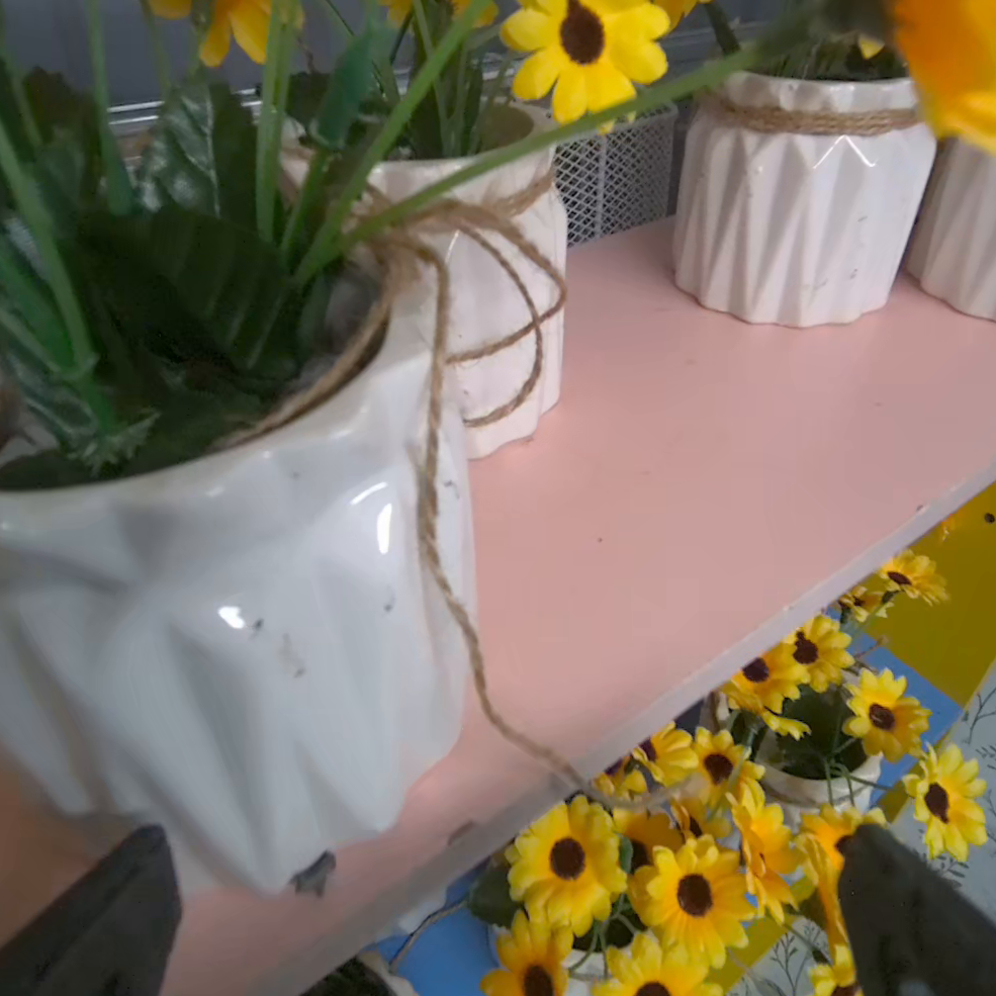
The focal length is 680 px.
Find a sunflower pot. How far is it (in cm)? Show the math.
Position in the image: (804, 172)
Opposite edges: (680, 185), (916, 210)
Size in pixels = √((916 - 680)² + (210 - 185)²) = 237 px
Real size ≈ 8.4 cm
Depth = focal length × real size / size in pixels = 680 × 8.4 / 237 = 24.1 cm
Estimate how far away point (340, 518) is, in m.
0.090
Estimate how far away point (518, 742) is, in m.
0.139
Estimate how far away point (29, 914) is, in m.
0.117
